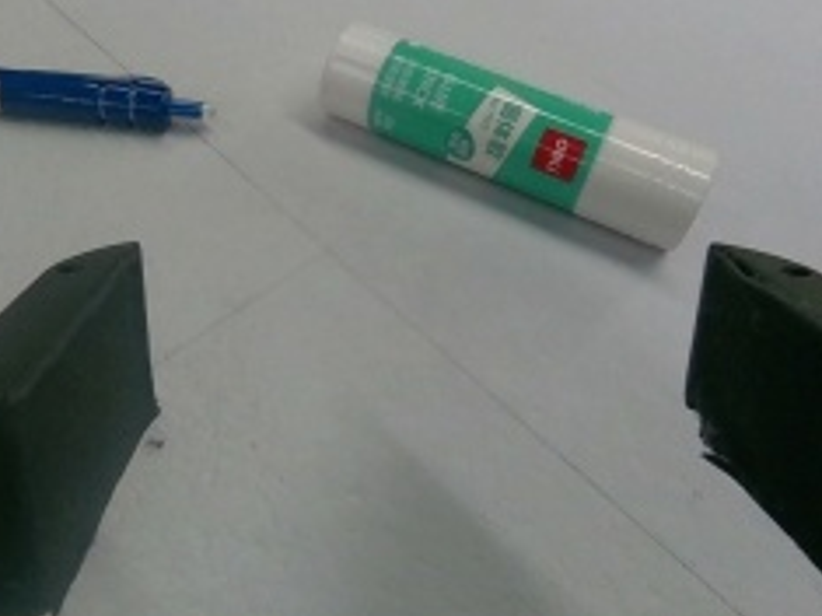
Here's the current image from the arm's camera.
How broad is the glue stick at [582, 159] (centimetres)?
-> 2.3cm
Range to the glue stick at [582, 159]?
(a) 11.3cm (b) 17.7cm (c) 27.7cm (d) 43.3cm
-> b
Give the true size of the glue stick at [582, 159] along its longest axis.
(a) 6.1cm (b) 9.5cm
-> b
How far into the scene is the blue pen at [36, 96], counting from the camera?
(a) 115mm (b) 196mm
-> b
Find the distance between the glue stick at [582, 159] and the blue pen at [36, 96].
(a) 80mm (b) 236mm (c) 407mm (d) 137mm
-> d
